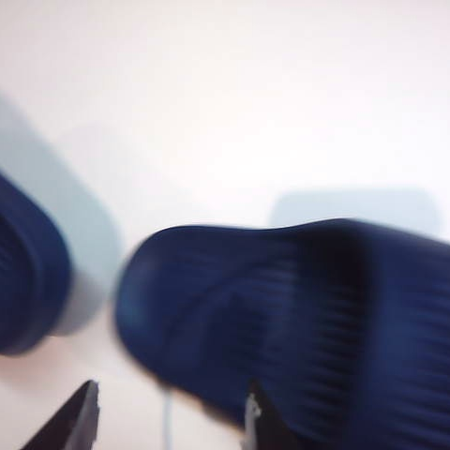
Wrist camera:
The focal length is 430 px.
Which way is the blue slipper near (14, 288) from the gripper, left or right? left
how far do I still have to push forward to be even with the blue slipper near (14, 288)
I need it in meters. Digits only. 0.149
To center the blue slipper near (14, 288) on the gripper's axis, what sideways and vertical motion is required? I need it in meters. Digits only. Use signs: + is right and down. [-0.122, 0.098]
